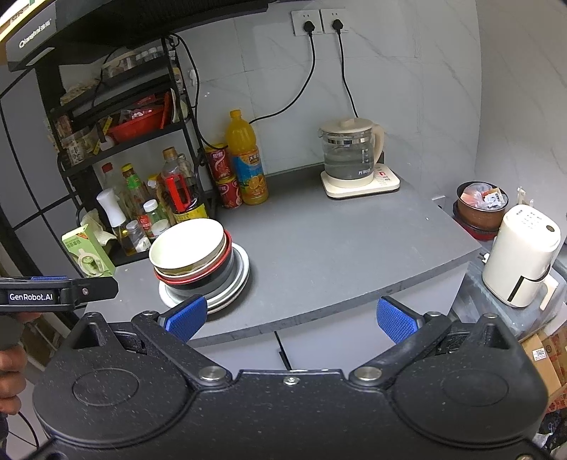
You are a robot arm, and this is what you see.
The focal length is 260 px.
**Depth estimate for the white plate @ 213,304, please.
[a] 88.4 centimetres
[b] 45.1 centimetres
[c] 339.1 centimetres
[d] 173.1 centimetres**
b

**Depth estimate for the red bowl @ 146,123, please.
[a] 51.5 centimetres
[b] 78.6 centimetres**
a

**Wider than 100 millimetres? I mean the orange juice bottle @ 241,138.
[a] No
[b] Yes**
a

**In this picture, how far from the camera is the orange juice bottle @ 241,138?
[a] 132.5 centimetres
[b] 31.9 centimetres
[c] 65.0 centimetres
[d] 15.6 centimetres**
c

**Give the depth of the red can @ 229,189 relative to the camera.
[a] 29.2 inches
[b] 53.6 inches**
a

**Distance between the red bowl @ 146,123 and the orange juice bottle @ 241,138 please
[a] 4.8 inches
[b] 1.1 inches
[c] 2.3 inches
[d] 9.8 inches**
d

